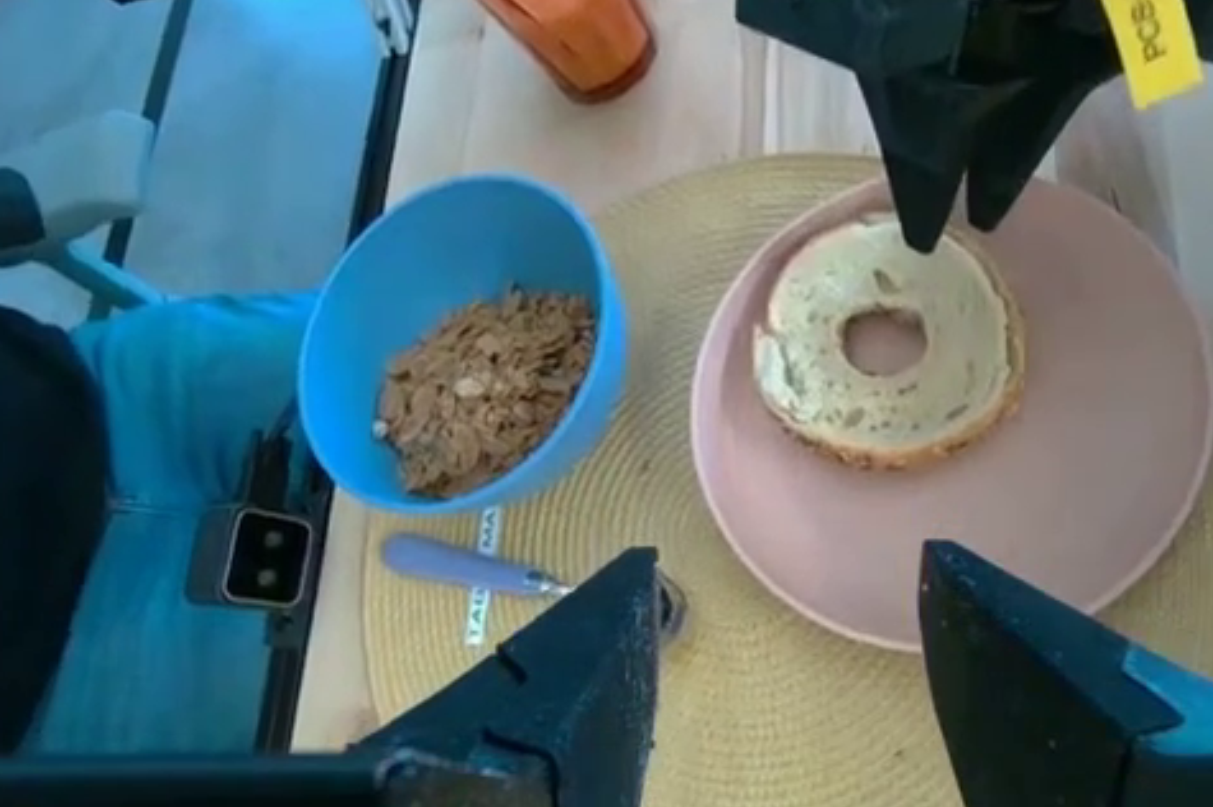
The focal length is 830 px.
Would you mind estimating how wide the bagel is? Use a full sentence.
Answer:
The bagel is roughly 10.5 centimeters across.
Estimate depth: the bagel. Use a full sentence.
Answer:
The bagel sits 32.4 centimeters from the camera.
